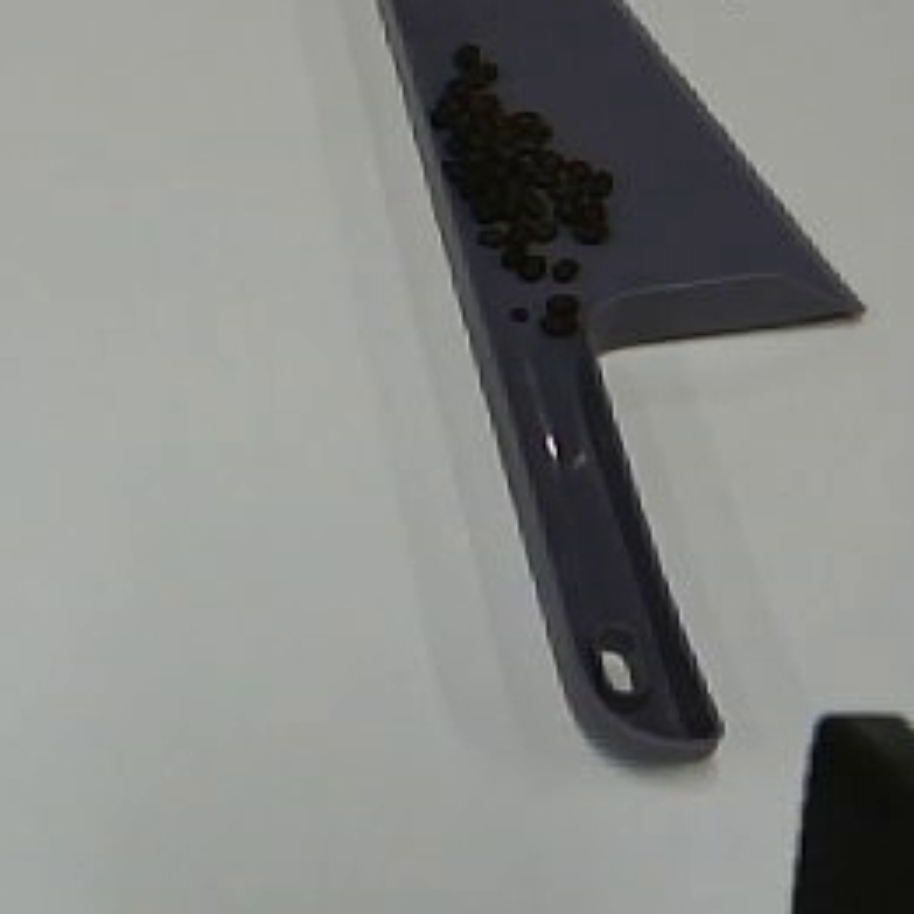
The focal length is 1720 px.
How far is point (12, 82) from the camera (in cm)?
58.0
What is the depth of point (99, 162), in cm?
55.6
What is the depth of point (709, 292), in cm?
51.7
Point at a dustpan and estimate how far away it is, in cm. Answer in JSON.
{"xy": [681, 229], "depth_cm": 53.3}
